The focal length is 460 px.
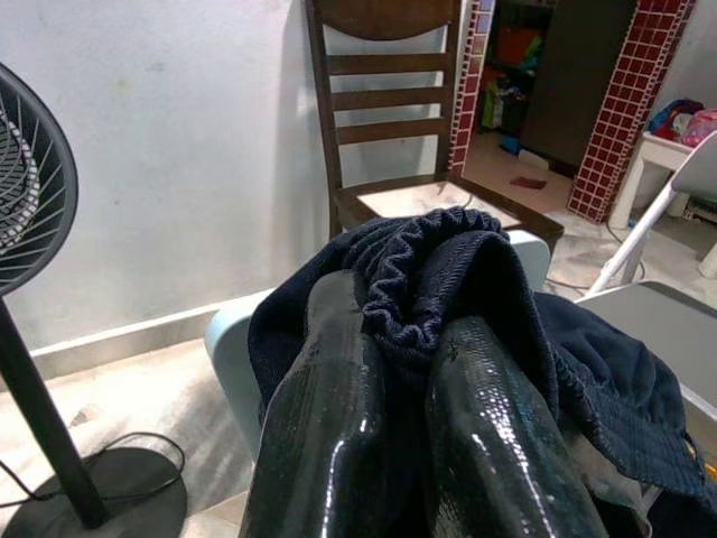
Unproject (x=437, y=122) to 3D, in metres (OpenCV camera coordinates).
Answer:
(0.202, -0.373, 1.173)

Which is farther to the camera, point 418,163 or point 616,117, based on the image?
point 616,117

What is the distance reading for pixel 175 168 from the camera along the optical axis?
3.270ft

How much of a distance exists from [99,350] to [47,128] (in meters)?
0.819

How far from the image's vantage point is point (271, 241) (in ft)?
3.949

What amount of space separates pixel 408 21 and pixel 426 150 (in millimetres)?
345

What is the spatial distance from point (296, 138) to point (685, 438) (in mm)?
1007

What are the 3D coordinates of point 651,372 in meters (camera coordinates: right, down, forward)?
(0.144, 0.052, 0.222)

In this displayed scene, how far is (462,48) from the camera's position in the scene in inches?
46.74

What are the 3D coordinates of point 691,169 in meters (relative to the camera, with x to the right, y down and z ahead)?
(0.586, -0.171, 0.793)

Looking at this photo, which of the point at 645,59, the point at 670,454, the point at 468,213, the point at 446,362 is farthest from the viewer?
the point at 645,59

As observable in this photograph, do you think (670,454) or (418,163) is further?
(418,163)

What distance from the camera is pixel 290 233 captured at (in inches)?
47.97

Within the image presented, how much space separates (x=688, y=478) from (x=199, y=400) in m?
1.010

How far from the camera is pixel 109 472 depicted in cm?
88.2

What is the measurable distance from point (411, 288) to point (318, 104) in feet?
3.358

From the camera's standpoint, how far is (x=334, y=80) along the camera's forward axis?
1052 millimetres

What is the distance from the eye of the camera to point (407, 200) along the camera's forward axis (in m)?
1.060

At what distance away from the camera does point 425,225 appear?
0.267 feet

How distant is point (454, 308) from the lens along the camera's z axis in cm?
7.3

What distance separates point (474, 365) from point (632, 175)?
2.124 m

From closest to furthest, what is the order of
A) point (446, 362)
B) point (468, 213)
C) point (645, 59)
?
point (446, 362), point (468, 213), point (645, 59)

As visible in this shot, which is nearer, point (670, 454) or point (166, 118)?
point (670, 454)
